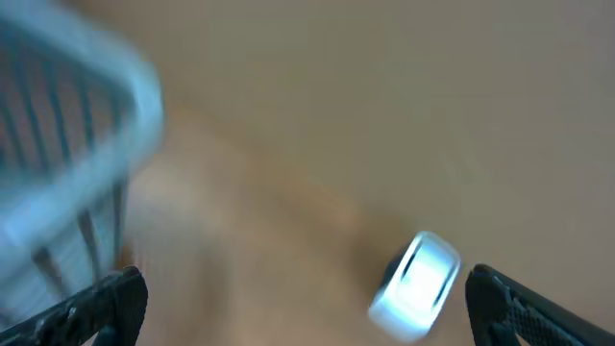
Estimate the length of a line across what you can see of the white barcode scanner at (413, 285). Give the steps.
True span ≈ 9.5 cm
Edges: (394, 272), (443, 305)
Apparent span = sqrt((443 - 394)^2 + (305 - 272)^2) = 59 px
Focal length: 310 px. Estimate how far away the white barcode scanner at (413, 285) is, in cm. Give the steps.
Depth = focal length * true span / apparent span = 310 * 9.5 / 59 = 49.9 cm
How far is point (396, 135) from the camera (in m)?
0.480
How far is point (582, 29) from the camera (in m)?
0.313
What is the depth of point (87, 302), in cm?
7.0
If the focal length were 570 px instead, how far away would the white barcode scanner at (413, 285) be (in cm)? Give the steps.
Depth = focal length * true span / apparent span = 570 * 9.5 / 59 = 91.8 cm
